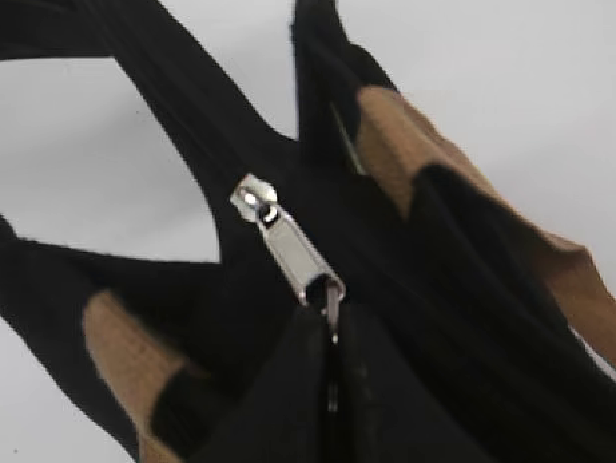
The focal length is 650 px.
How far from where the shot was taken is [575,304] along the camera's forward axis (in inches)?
9.96

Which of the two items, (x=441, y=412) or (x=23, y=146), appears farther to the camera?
(x=23, y=146)

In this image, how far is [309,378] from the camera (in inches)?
3.63

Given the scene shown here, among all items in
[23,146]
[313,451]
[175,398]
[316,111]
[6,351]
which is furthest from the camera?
[23,146]

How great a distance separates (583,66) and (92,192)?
0.900ft

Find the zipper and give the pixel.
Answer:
[181,88]

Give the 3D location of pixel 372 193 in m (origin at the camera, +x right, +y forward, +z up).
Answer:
(0.015, 0.148, 0.009)

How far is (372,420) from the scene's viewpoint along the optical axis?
0.269 ft

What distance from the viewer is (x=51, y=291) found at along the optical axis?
0.451 feet

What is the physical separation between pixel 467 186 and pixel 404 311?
0.03 metres

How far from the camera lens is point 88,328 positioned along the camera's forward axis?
5.18 inches

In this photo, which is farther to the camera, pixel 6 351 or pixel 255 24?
pixel 255 24

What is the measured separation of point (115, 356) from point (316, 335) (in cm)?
4.5

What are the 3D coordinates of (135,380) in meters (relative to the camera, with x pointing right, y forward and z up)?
(-0.032, 0.125, -0.028)

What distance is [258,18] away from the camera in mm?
399

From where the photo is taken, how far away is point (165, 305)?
0.457 ft

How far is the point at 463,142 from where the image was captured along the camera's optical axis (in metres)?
0.34

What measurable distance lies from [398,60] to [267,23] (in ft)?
0.28
